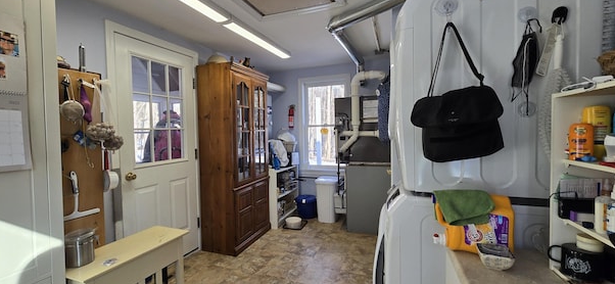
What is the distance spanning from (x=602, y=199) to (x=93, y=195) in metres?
2.45

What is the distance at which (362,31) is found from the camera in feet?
10.3

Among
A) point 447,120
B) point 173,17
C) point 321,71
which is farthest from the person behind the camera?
point 321,71

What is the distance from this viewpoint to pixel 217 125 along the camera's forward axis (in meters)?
3.12

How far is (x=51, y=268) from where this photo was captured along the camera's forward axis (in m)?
1.28

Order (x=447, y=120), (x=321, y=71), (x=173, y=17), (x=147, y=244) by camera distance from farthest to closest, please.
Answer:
(x=321, y=71), (x=173, y=17), (x=147, y=244), (x=447, y=120)

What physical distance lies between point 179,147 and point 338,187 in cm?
232

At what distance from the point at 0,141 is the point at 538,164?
86.8 inches

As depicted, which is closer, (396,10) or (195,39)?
(396,10)

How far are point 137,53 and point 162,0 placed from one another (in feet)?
2.09

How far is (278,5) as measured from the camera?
91.3 inches

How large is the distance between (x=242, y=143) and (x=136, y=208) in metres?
1.29

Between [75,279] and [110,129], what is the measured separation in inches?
33.9

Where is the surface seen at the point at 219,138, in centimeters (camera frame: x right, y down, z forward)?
(-99, -4, 312)

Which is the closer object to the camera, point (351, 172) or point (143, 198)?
point (143, 198)

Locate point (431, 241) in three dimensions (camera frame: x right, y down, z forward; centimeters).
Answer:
(55, 45, 128)

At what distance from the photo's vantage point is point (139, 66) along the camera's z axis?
2.59 metres

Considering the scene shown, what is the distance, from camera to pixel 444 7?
1249 mm

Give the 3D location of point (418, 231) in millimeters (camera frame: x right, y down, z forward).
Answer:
(501, 406, 1295)

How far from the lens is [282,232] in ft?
12.6

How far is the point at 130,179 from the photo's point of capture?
2.46 m

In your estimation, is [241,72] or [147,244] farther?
[241,72]

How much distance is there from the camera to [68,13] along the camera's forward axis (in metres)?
2.02
